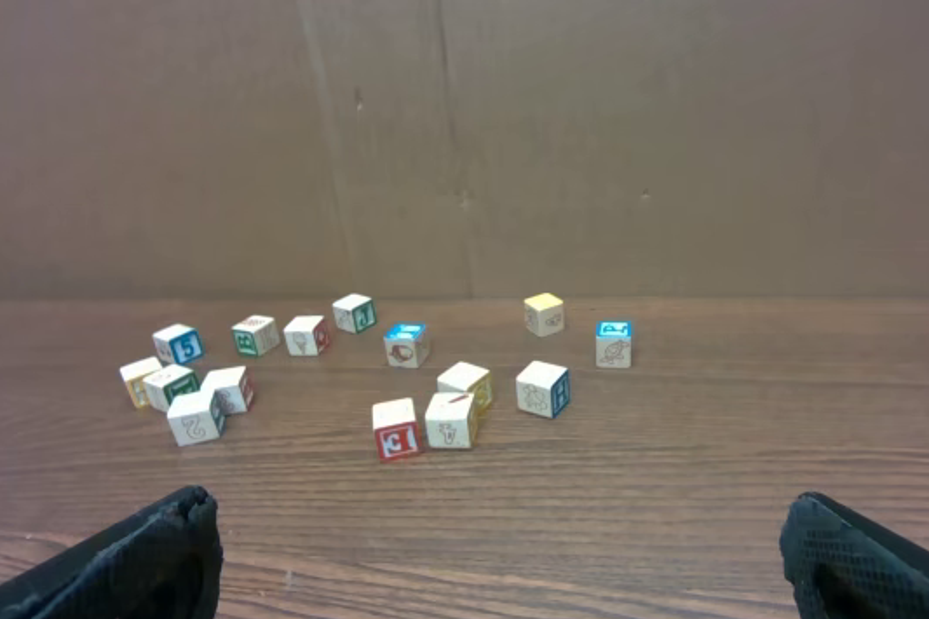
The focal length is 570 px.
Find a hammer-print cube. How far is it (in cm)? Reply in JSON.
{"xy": [180, 349], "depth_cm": 54.4}
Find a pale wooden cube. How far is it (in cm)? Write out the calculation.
Position in the image: (544, 377)
Edge pixels: (516, 389), (569, 389)
Span in pixels = 569 − 516 = 53 px
Actual span ≈ 4.0 cm
Distance from the camera = focal length × actual span / span in pixels = 570 × 4.0 / 53 = 43.0 cm
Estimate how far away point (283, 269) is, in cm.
68.3
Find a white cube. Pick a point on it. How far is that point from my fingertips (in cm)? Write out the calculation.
Where the fingertips would meet: pixel (513, 519), depth ≈ 9.5 cm
White cube: pixel (196, 419), depth ≈ 43.1 cm
Ahead = object depth − fingertip depth = 43.1 − 9.5 = 33.6 cm
Right of the fingertips ≈ -24.4 cm
Down from the fingertips ≈ 4.8 cm
Total distance = √(ahead² + right² + down²) = √(33.6² + (-24.4)² + 4.8²) = 41.8 cm
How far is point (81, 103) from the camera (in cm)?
63.4
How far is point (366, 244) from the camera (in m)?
0.65
